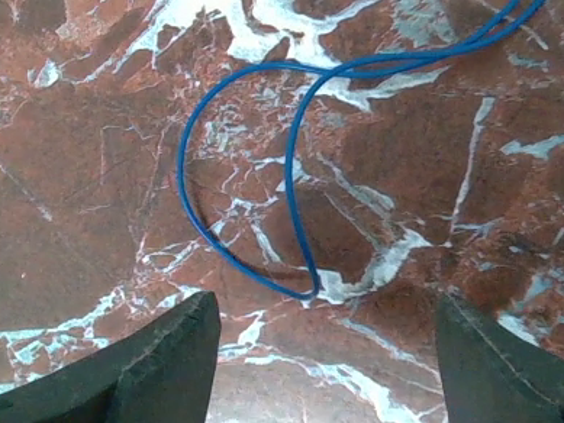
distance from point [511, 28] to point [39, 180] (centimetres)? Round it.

16 cm

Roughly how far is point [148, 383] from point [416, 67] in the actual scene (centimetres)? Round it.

11 cm

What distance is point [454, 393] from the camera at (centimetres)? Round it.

13 cm

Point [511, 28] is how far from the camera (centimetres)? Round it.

15 cm

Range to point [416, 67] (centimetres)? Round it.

16 cm

